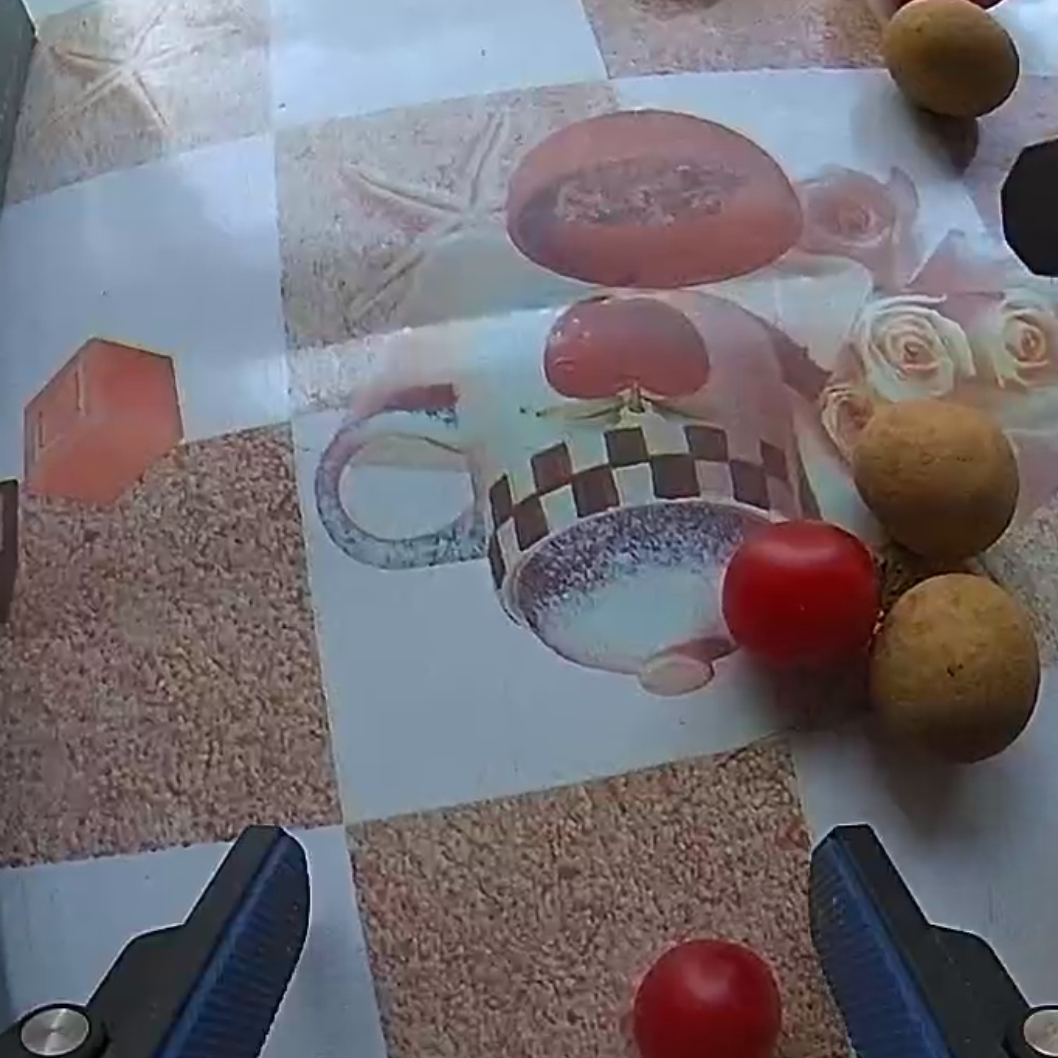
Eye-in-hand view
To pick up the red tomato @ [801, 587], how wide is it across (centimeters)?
about 2.2 cm

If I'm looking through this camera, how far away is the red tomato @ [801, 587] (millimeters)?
about 125 mm

